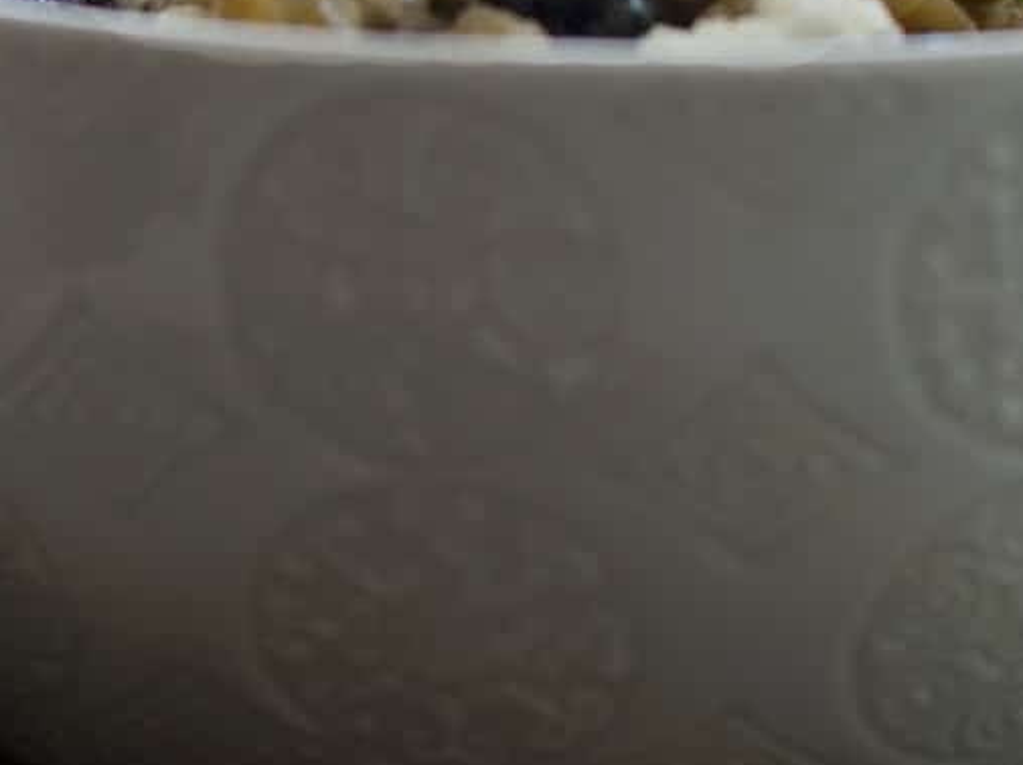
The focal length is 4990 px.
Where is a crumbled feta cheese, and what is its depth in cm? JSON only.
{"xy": [780, 23], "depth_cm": 31.7}
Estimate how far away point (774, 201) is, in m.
0.30
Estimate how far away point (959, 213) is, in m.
0.30
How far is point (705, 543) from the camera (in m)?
0.31
